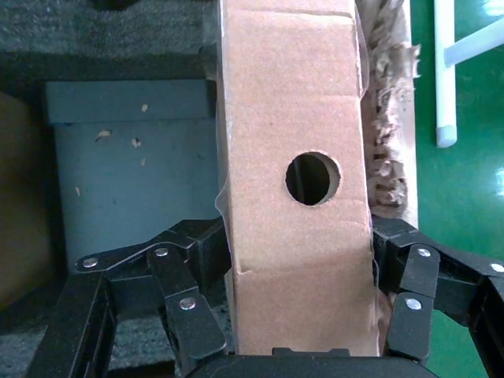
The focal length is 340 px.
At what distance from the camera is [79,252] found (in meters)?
0.361

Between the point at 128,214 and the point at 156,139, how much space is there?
82 mm

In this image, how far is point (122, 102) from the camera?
0.341m

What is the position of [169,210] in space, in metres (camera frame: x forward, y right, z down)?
(0.367, -0.086, 0.023)

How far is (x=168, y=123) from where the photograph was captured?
14.01 inches

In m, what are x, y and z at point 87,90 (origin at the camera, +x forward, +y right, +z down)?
(0.335, -0.155, -0.093)

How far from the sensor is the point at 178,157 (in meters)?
0.362

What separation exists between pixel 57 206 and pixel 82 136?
0.251 ft

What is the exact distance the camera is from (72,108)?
335 mm

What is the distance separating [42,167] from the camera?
34.8 cm

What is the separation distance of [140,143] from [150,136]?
0.039ft

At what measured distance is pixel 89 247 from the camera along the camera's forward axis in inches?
14.20

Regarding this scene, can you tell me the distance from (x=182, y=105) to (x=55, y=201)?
16.0cm

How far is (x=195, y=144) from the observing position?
36.2 centimetres

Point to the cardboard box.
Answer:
[296, 118]
